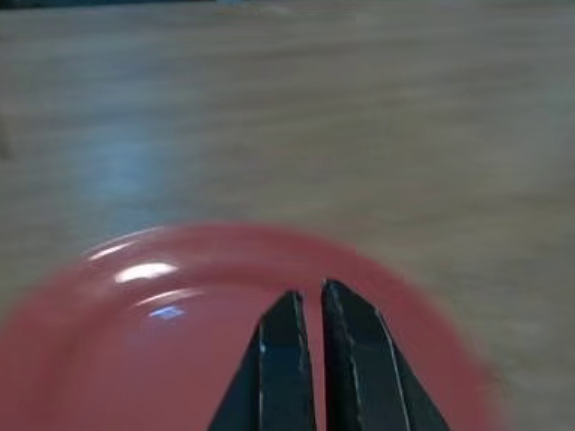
> How far away does point (110, 380) sit from the point where this was shot?
25.8 cm.
> So which is further, point (74, 296) or point (292, 314)?
Point (74, 296).
> How far off is point (96, 268) from point (337, 238)?
13.4 cm.
> In this picture, how far from the camera is point (394, 352)?
8.4 cm.
> Give me the range from the camera to point (96, 268).
30.4 cm.
